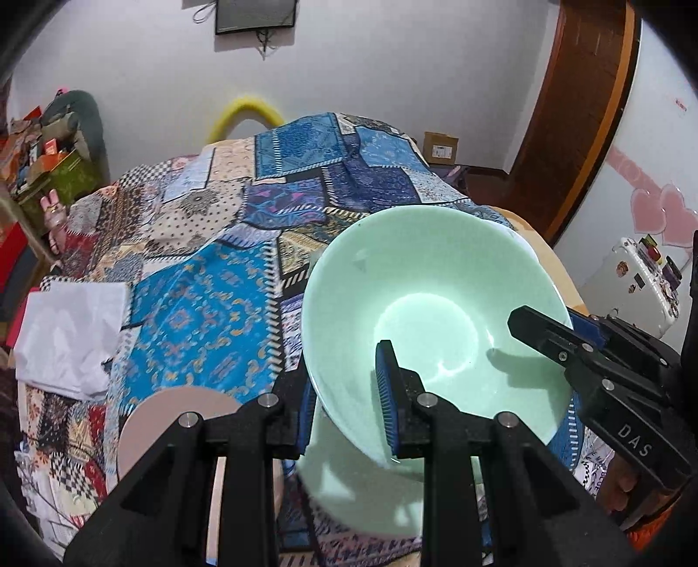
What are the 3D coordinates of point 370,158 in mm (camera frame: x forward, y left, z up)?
(650, -53, 324)

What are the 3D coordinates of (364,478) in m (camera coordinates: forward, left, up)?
(0.188, -0.012, -0.171)

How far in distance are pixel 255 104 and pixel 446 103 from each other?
1238 millimetres

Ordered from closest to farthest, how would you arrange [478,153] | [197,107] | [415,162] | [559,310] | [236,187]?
[559,310] → [236,187] → [415,162] → [197,107] → [478,153]

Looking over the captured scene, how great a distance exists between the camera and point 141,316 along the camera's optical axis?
0.999 ft

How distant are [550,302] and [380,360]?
0.367 ft

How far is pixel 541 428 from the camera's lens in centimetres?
9.3

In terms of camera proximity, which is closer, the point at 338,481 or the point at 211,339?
the point at 338,481

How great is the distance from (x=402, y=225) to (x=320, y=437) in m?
0.18

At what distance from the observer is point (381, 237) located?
0.485 ft

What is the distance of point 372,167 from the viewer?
0.61m

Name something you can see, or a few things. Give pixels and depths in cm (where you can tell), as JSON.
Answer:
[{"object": "folded white cloth", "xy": [70, 336]}, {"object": "patchwork bedspread", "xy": [244, 244], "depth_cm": 39.1}, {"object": "pale green bowl", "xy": [432, 313], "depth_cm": 16.3}, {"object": "pink plate", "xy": [151, 421], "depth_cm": 16.7}]

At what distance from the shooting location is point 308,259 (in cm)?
35.4

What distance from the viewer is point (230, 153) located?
26.96 inches

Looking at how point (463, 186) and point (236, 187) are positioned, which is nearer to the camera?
point (236, 187)

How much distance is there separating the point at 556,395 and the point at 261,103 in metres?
1.60

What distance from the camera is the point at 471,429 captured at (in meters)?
0.07

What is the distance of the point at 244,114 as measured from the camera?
117.9 cm
